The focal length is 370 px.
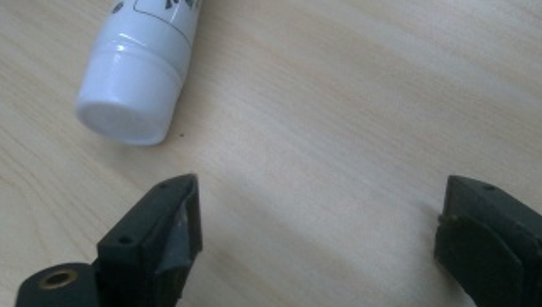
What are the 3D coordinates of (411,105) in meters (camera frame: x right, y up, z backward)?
(0.049, 0.017, -0.127)

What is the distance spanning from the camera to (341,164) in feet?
0.395

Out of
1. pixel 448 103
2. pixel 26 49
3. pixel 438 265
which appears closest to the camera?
pixel 438 265

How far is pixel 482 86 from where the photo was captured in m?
0.127

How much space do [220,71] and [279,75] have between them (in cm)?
2.3

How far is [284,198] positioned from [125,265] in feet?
0.208

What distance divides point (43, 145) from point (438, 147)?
13.8 centimetres

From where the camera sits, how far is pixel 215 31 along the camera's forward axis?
5.88 inches

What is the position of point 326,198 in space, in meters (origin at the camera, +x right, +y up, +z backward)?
(0.018, -0.014, -0.116)

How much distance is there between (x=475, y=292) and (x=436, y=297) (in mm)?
27

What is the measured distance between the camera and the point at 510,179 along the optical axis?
112 mm

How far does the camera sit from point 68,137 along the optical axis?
0.136 m

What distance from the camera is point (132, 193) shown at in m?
0.124

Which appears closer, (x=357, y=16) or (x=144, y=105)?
(x=144, y=105)

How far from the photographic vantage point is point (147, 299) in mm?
63

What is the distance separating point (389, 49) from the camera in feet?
0.451

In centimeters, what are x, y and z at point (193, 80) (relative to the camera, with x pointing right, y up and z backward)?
(-2.9, 2.7, -14.1)

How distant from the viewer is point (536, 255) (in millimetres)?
61

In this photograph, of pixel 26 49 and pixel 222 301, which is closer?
pixel 222 301

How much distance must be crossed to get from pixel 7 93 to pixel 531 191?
0.624 feet

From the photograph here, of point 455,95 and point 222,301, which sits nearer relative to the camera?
point 222,301

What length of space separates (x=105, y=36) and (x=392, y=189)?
100 millimetres

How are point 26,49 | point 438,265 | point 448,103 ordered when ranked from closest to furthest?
point 438,265
point 448,103
point 26,49
